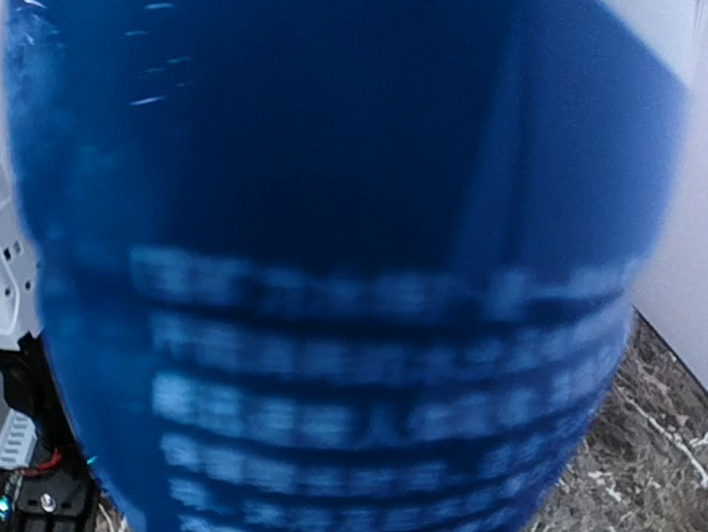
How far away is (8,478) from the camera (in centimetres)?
31.9

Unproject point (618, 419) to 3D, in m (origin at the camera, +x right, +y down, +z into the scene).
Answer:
(0.300, 0.168, 0.447)

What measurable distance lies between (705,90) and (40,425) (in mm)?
865

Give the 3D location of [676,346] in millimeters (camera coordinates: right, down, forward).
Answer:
(479, 112, 570)

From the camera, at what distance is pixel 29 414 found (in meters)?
0.310

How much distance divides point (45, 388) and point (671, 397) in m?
0.665

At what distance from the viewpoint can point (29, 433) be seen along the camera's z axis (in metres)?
0.370

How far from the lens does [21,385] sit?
29.4 centimetres

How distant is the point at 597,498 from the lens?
363 millimetres

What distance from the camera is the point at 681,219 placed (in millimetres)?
557

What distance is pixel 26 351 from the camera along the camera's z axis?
0.919 feet

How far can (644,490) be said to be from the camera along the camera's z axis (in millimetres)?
366

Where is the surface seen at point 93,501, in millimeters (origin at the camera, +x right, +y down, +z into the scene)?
(-226, 205, 326)

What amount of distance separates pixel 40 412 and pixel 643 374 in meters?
0.662

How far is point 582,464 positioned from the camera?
39.8 cm
